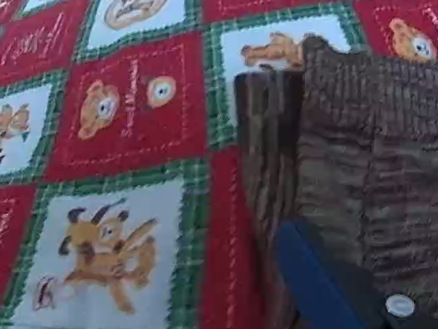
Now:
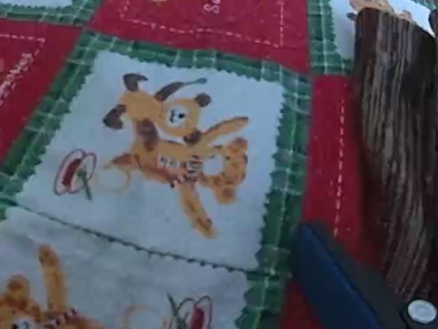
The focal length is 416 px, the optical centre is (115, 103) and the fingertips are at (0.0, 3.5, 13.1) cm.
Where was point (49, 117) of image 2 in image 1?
[25, 259]
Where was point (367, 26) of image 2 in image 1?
[241, 95]
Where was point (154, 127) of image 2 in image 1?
[91, 245]
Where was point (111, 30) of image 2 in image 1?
[58, 177]
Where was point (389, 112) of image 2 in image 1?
[265, 170]
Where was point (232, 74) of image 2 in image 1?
[144, 186]
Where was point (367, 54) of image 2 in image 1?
[243, 122]
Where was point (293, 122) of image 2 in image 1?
[193, 205]
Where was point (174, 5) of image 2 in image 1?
[100, 138]
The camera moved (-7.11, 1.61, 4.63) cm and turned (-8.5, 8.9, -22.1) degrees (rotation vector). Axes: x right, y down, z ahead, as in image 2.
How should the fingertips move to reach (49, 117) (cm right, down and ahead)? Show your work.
Match in image 1: (25, 259)
Lens distortion: too large to triangulate
Estimated depth ~ 14.3 cm
Right of the camera = (x - centre x) * depth / focal length = (49 - 115) * 14.3 / 416 = -2.3 cm
Down from the camera = (y - centre y) * depth / focal length = (117 - 103) * 14.3 / 416 = 0.5 cm
From the fingertips = (right, down, depth) - fingertips = (-2.3, 0.5, 14.3) - (0.0, 3.5, 13.1) = (-2.3, -3.0, 1.2) cm
If I closed now, would that point be between the fingertips? no
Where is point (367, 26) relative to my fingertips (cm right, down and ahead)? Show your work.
Match in image 1: (241, 95)
Lens distortion: too large to triangulate
Estimated depth ~ 14.4 cm
Right of the camera ~ 10.2 cm
Down from the camera ~ -3.1 cm
From the fingertips = (right, down, depth) - fingertips = (10.2, -3.1, 14.4) - (0.0, 3.5, 13.1) = (10.2, -6.6, 1.3) cm
If I closed now, would that point be between the fingertips? no
